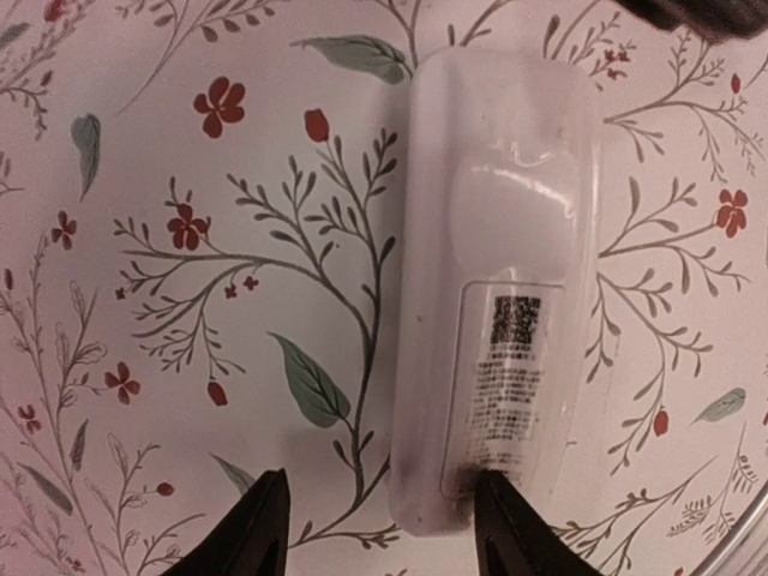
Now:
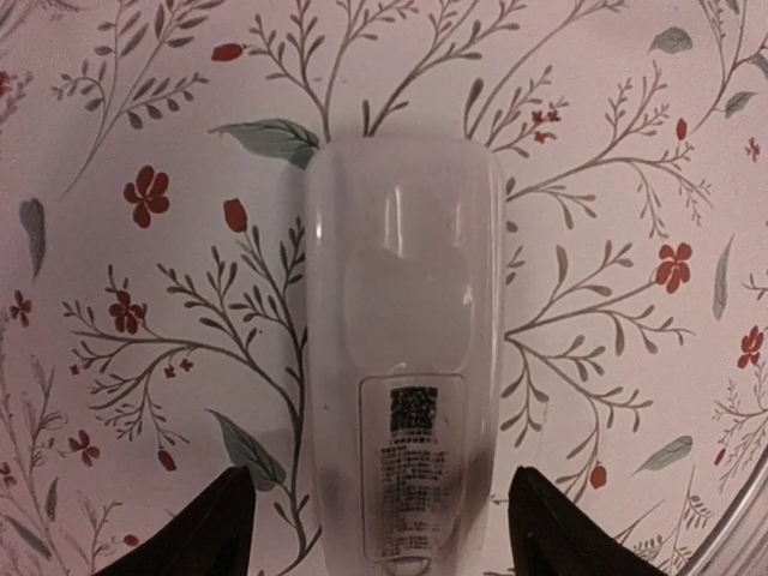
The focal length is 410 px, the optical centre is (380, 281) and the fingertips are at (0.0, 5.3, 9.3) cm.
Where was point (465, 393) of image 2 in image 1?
[564, 308]
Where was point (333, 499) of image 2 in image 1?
[412, 425]
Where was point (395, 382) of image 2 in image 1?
[499, 289]
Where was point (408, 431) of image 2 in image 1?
[507, 345]
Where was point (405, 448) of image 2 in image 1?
[501, 364]
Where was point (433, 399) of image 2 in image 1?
[536, 310]
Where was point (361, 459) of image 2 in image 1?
[455, 375]
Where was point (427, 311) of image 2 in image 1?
[534, 217]
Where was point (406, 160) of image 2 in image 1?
[517, 70]
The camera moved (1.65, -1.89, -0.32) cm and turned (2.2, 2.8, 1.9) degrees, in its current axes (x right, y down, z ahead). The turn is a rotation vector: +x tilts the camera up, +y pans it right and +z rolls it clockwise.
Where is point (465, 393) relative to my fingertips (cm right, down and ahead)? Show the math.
In image 1: (564, 308)
Lens distortion: small
Corrected for the turn = (564, 308) rotated by (-2.2, -2.8, -1.9) degrees = (542, 317)
Parallax in x = 542 - 465 = 77 px
Pixels from centre = 542 - 380 = 162 px
Depth = (focal length · move right - pixels from centre · move ahead) / parallax = (410 · 1.65 - 162 · (-0.32)) / 77 = (676.5 - (-51.84)) / 77 = 728.34 / 77 = 9.5 cm
Right of the camera = (x - centre x) · depth / focal length = (465 - 380) · 9.5 / 410 = 2.0 cm
Down from the camera = (y - centre y) · depth / focal length = (393 - 281) · 9.5 / 410 = 2.6 cm
Offset = (right, down, depth) - fingertips = (2.0, 2.6, 9.5) - (0.0, 5.3, 9.3) = (2.0, -2.7, 0.2) cm
Between the fingers? no
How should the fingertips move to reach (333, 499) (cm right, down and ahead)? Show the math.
In image 1: (412, 425)
Lens distortion: too large to triangulate
Depth ≈ 10.0 cm
Right of the camera ≈ -1.3 cm
Down from the camera ≈ 5.9 cm
Offset = (right, down, depth) - fingertips = (-1.3, 5.9, 10.0) - (0.0, 5.3, 9.3) = (-1.3, 0.6, 0.7) cm
Between the fingers? yes
